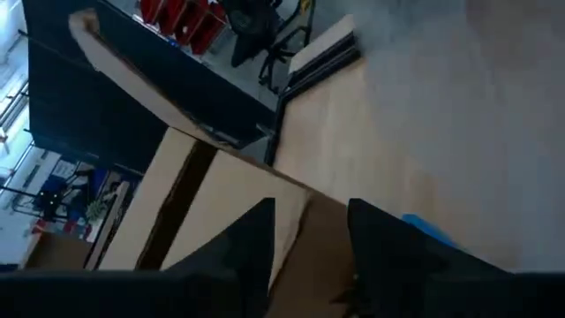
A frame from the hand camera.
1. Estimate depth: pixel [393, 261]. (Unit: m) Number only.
0.072
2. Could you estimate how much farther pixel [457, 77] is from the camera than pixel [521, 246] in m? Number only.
0.128
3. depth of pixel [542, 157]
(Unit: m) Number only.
0.284
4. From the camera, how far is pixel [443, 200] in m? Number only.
0.346
